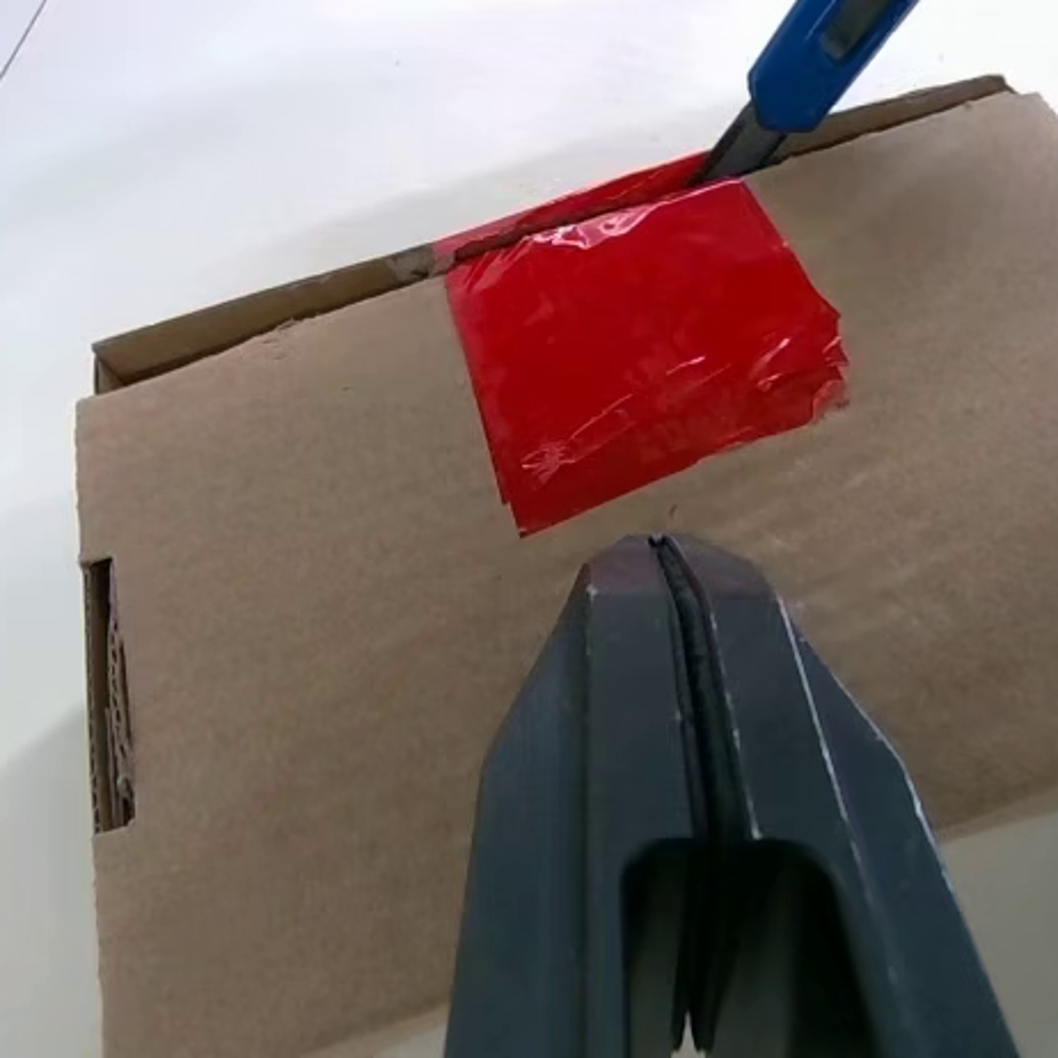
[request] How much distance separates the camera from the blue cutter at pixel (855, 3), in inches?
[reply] 5.0 inches
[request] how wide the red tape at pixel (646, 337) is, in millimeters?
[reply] 47 millimeters
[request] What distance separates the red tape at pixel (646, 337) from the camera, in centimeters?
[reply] 11.9 centimeters
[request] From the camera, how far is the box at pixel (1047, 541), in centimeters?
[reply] 10.1 centimeters
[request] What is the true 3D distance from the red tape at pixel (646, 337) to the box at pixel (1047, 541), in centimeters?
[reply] 5.4 centimeters
